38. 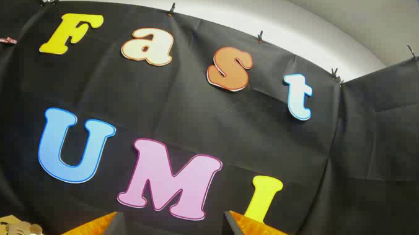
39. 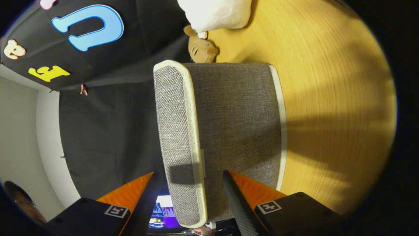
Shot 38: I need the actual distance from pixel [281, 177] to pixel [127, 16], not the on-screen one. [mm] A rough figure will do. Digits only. 1177
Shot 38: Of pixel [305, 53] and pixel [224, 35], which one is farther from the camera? pixel [305, 53]
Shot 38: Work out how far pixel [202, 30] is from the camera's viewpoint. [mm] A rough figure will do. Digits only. 956
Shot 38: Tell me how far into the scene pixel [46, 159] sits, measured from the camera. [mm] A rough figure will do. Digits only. 616
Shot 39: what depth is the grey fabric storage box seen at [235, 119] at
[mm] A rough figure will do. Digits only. 170
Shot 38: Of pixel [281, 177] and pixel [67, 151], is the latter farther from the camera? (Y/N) N
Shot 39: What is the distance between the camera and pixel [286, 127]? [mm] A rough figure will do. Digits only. 198
